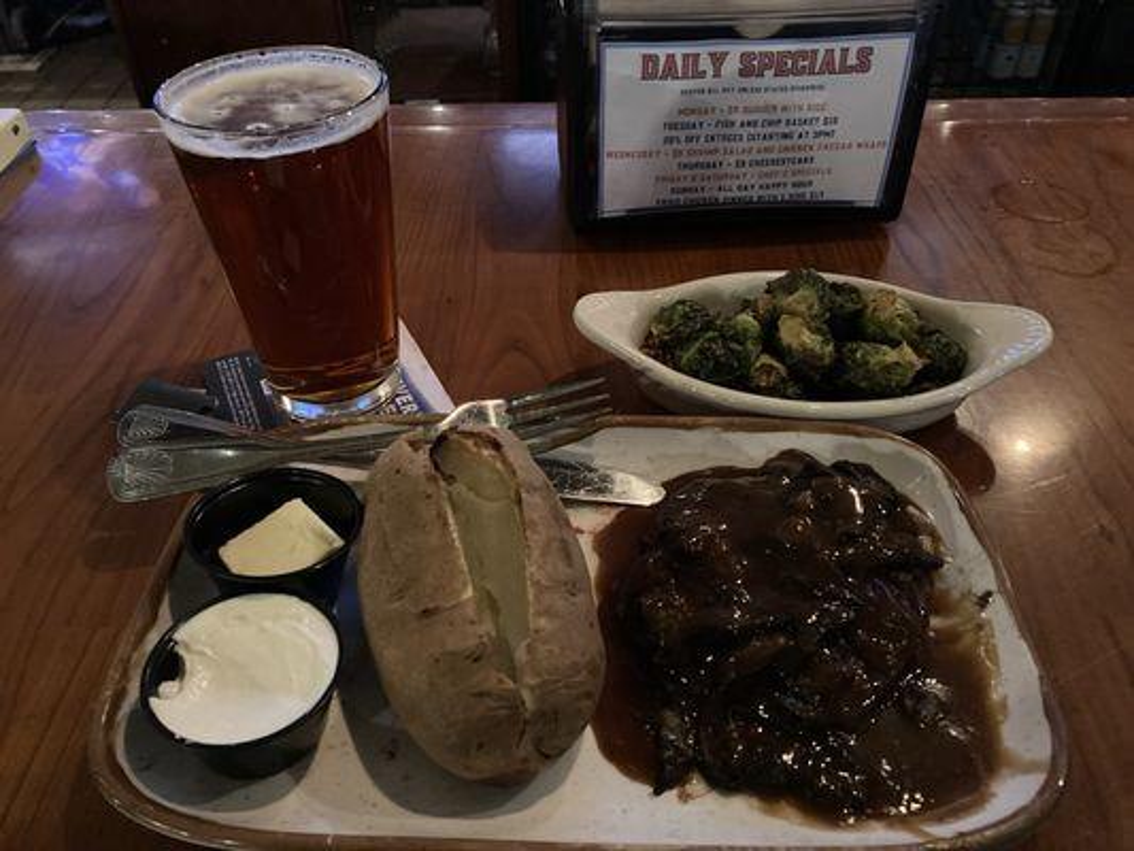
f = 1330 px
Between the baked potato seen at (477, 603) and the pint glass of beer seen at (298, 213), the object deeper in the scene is the pint glass of beer.
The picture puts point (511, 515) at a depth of forty-three centimetres.
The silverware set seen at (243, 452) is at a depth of fifty-one centimetres.
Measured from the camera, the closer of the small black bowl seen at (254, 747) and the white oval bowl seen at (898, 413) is the small black bowl.
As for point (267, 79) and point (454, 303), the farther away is point (454, 303).
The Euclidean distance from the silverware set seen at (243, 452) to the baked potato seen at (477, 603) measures fourteen centimetres.
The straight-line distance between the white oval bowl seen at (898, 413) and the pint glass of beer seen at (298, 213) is twenty-four centimetres.
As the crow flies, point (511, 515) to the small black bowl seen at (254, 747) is eleven centimetres.
